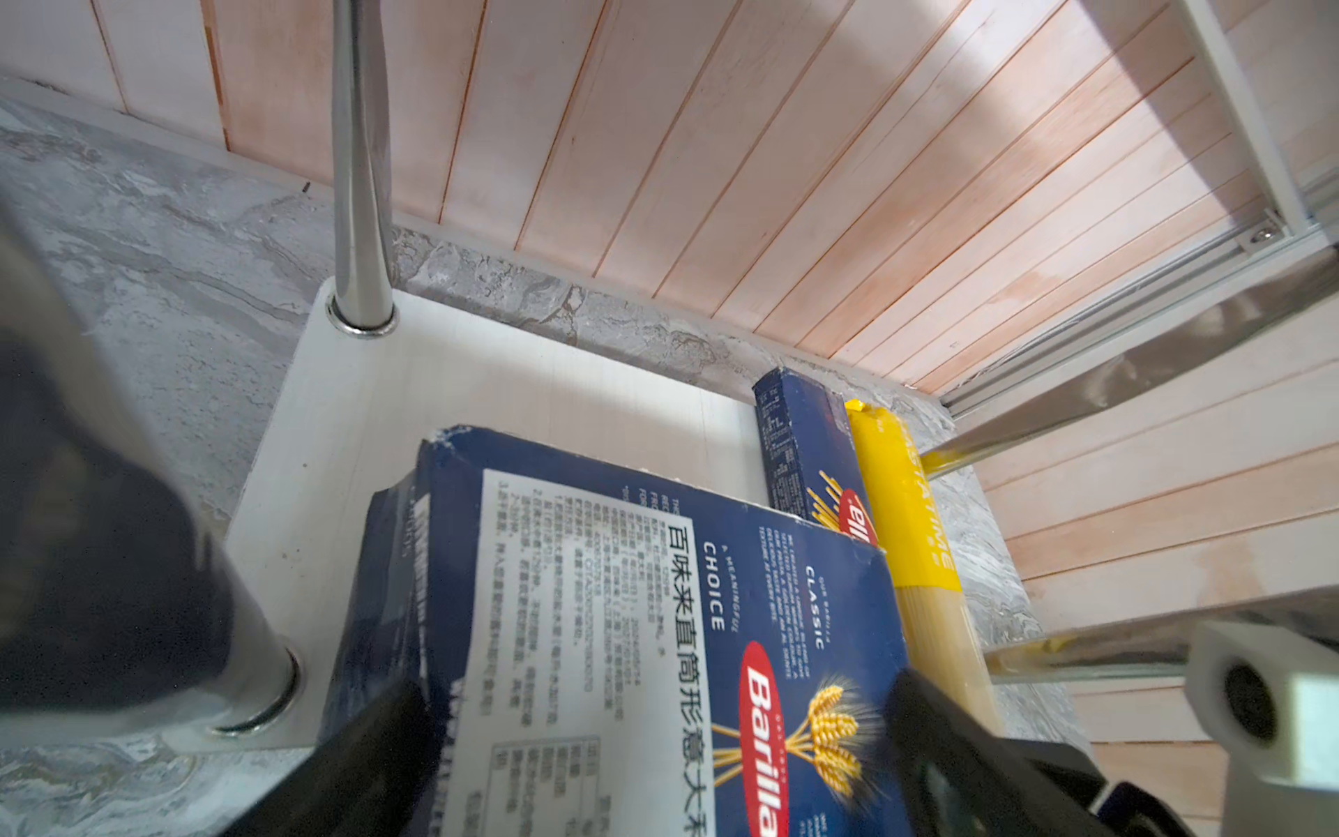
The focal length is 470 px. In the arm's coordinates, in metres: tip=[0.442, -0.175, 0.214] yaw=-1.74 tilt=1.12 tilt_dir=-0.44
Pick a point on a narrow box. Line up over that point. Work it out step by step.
Narrow box: at (797, 448)
Going straight down, the gripper lands at: (615, 710)
Error right in the image ≈ 0.170 m
Error up in the image ≈ 0.159 m
Image right, in the arm's axes = (cos(yaw), sin(yaw)) = (cos(-1.74), sin(-1.74)) = (-0.168, -0.986)
Image up, in the arm's axes = (-sin(yaw), cos(yaw)) = (0.986, -0.168)
Move = error right · image right + error up · image up = 0.170 · (-0.168, -0.986) + 0.159 · (0.986, -0.168) = (0.128, -0.194) m
Target = tip + move = (0.442, -0.175) + (0.128, -0.194) = (0.570, -0.369) m
Length of the move = √(0.128² + (-0.194)²) = 0.232 m
Lined up before the move (within 0.02 m)? 0.232 ≥ 0.02, so no
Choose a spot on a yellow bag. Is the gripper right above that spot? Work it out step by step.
Yellow bag: at (905, 508)
Going straight down, the gripper lands at: (615, 710)
Error right in the image ≈ 0.291 m
Error up in the image ≈ 0.148 m
Image right, in the arm's axes = (cos(yaw), sin(yaw)) = (cos(-1.74), sin(-1.74)) = (-0.168, -0.986)
Image up, in the arm's axes = (-sin(yaw), cos(yaw)) = (0.986, -0.168)
Move = error right · image right + error up · image up = 0.291 · (-0.168, -0.986) + 0.148 · (0.986, -0.168) = (0.097, -0.312) m
Target = tip + move = (0.442, -0.175) + (0.097, -0.312) = (0.539, -0.487) m
Length of the move = √(0.097² + (-0.312)²) = 0.327 m
Lined up (within 0.02 m)? 0.327 ≥ 0.02, so no
